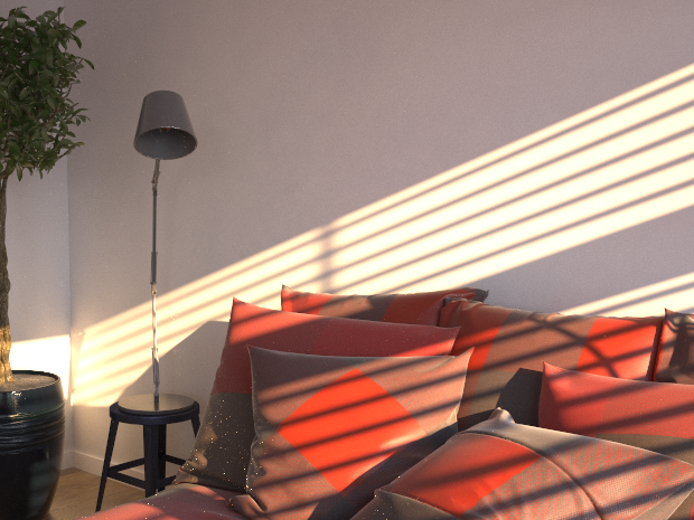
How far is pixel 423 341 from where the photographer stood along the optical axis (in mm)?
2750

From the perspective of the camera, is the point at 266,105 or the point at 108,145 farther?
the point at 108,145

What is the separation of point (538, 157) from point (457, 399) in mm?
820

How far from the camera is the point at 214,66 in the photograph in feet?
12.4

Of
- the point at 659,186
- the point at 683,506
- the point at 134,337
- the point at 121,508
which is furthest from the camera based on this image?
the point at 134,337

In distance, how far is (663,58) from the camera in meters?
2.69

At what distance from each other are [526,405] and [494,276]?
64cm

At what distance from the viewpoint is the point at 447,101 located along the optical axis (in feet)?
10.3

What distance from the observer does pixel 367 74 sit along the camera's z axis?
10.9 feet

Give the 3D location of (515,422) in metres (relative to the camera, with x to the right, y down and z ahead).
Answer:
(0.43, 0.41, 2.50)

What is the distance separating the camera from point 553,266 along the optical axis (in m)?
2.93

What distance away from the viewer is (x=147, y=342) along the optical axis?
414 cm

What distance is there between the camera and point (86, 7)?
13.9 feet

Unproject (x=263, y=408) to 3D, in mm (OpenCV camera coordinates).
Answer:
(-218, 390, 2579)

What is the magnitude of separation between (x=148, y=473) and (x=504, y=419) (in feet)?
5.60

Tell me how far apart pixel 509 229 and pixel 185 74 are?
155 cm

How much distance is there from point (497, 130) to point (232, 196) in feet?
3.83

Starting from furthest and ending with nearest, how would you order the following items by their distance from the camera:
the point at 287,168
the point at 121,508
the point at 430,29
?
1. the point at 287,168
2. the point at 430,29
3. the point at 121,508

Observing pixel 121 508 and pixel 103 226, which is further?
pixel 103 226

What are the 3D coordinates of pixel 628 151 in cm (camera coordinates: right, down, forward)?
(78, -30, 277)

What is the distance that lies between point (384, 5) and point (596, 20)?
2.47 feet

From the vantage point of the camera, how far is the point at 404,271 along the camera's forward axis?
3279mm
